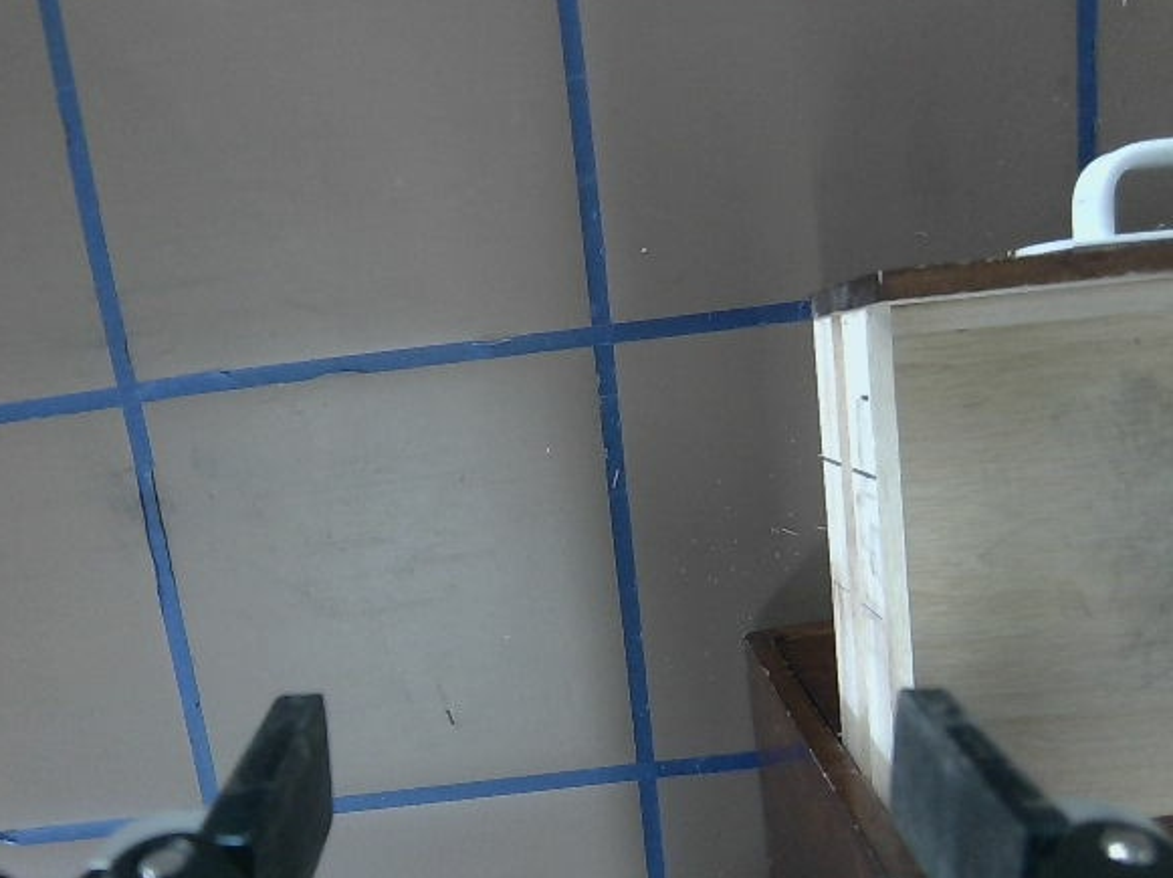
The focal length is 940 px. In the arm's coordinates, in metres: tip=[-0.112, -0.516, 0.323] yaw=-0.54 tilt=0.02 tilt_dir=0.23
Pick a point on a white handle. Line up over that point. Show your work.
White handle: pixel (1095, 190)
Going straight down, the gripper lands at: (570, 427)
Offset right in the image ≈ 0.174 m
Offset up in the image ≈ 0.097 m
Image right, in the arm's axes = (cos(yaw), sin(yaw)) = (cos(-0.54), sin(-0.54)) = (0.858, -0.514)
Image up, in the arm's axes = (-sin(yaw), cos(yaw)) = (0.514, 0.858)
Move = offset right · image right + offset up · image up = 0.174 · (0.858, -0.514) + 0.097 · (0.514, 0.858) = (0.199, -0.006) m
Target = tip + move = (-0.112, -0.516) + (0.199, -0.006) = (0.087, -0.522) m
Distance to move = √(0.199² + (-0.006)²) = 0.199 m
Lined up before moving (within 0.02 m)? 0.199 ≥ 0.02, so no
